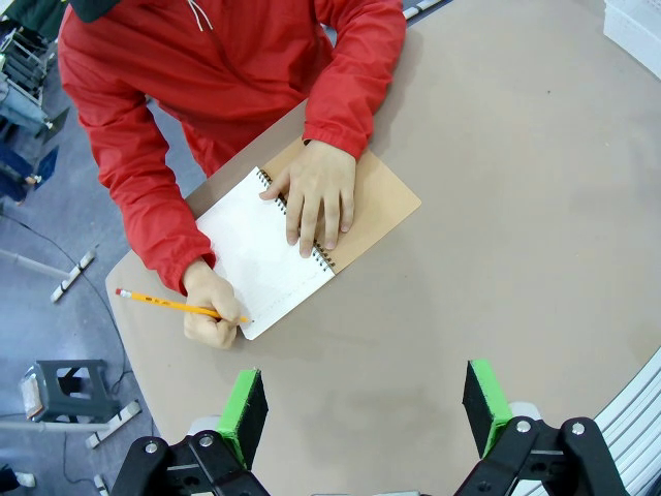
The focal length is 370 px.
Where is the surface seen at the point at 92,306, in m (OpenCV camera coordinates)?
(-1.317, 0.292, 1.770)

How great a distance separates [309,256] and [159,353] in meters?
0.279

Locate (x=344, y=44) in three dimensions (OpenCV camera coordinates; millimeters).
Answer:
(20, -301, 484)

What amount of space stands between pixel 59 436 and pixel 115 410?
26.36 inches

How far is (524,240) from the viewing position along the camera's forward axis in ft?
1.304

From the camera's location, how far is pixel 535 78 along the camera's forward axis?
1.462 feet

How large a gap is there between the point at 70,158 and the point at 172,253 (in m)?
2.680

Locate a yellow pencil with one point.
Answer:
(166, 304)

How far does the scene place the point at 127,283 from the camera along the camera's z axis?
574 mm

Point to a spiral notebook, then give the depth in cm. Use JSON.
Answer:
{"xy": [263, 253], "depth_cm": 49.5}

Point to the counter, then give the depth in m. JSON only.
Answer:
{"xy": [496, 207], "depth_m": 0.418}

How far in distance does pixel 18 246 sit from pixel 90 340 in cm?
148.2

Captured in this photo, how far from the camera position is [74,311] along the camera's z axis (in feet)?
5.971

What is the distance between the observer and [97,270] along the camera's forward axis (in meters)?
1.834

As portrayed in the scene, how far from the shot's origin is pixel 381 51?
0.471 metres

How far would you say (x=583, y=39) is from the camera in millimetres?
435

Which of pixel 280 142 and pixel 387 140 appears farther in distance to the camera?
pixel 280 142

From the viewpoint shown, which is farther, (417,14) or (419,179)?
(417,14)

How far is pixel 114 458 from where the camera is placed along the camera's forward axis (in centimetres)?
145.6

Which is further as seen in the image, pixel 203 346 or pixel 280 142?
pixel 280 142
